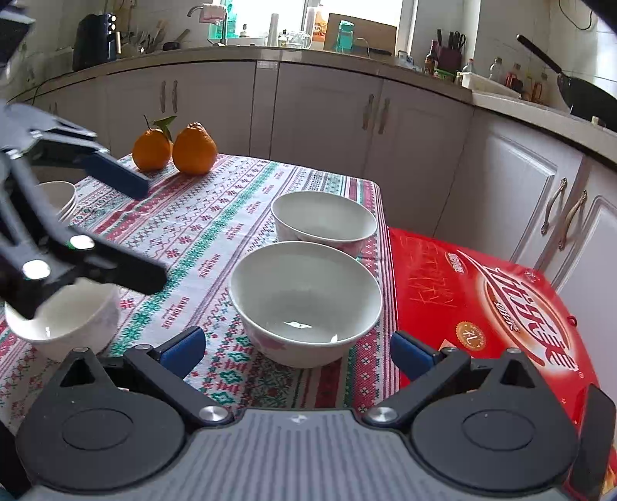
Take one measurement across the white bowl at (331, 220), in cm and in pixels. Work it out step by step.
Physical size ~ 10.9 cm
Edges: (271, 210), (374, 232)
Apparent size = sqrt((374 - 271)**2 + (232 - 210)**2) = 105 px
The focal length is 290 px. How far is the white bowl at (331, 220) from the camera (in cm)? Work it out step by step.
Depth = focal length * physical size / apparent size = 290 * 10.9 / 105 = 30.1 cm
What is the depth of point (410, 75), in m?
0.795
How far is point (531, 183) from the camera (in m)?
0.526
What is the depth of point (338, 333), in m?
0.224
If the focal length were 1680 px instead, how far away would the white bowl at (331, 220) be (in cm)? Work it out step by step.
Depth = focal length * physical size / apparent size = 1680 * 10.9 / 105 = 174.4 cm
